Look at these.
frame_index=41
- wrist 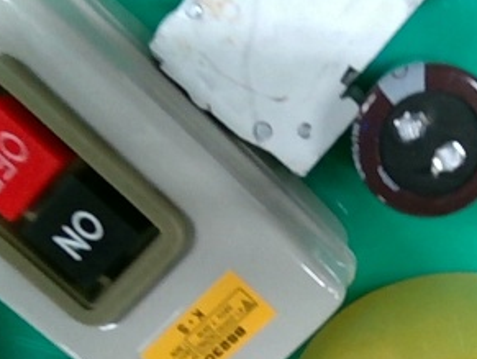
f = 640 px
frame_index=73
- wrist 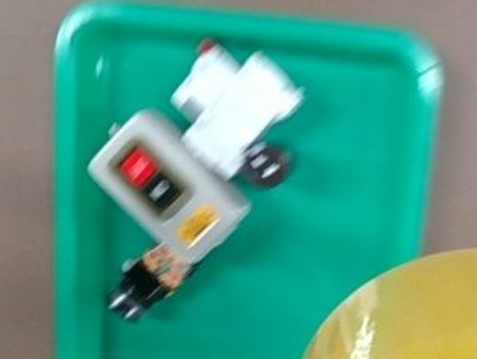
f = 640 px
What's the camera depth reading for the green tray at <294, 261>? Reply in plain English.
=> 19.0 inches or so.
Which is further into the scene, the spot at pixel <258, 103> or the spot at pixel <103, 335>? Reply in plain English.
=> Probably the spot at pixel <103, 335>.
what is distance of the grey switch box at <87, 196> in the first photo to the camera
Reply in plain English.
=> Its depth is about 5.2 inches.
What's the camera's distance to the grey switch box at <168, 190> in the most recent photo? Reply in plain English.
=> I'd estimate 17.4 inches.
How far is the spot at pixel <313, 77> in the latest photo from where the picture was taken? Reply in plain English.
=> Estimated at 18.3 inches.
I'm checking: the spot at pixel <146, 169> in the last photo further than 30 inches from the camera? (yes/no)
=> No
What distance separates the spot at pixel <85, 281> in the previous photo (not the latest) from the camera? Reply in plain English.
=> That's 5.4 inches.
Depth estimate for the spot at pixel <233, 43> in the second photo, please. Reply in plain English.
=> Depth: 18.3 inches.
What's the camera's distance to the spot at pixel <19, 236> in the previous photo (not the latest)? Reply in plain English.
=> It's 5.4 inches away.
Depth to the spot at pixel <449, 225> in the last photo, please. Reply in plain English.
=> Roughly 18.1 inches.
